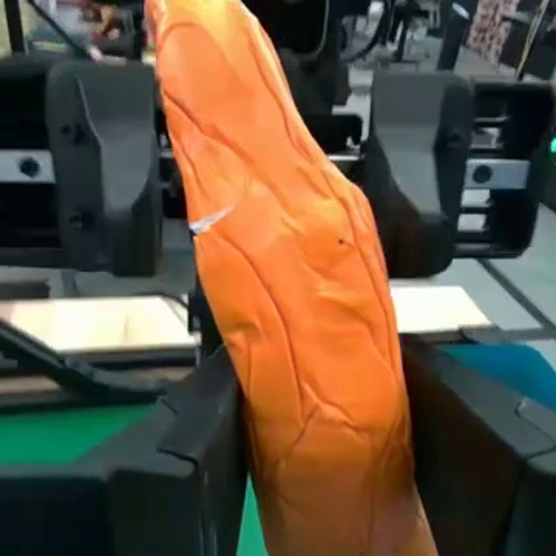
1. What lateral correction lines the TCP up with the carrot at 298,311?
left: 0.2 inches
